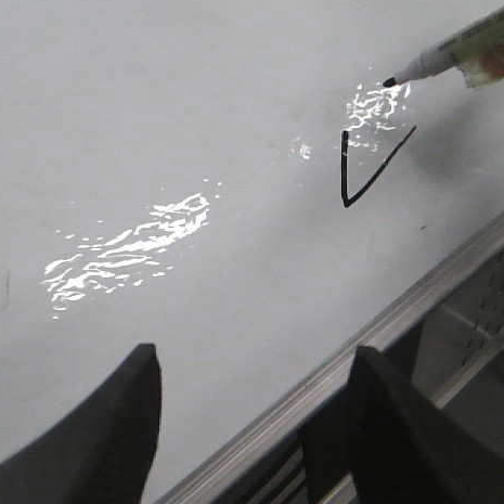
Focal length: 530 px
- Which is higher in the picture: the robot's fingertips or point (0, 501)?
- the robot's fingertips
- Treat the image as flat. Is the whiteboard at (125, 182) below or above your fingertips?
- above
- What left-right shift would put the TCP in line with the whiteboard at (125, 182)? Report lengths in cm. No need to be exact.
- left: 6 cm
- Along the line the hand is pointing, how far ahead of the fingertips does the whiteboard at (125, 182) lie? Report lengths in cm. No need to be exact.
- 16 cm
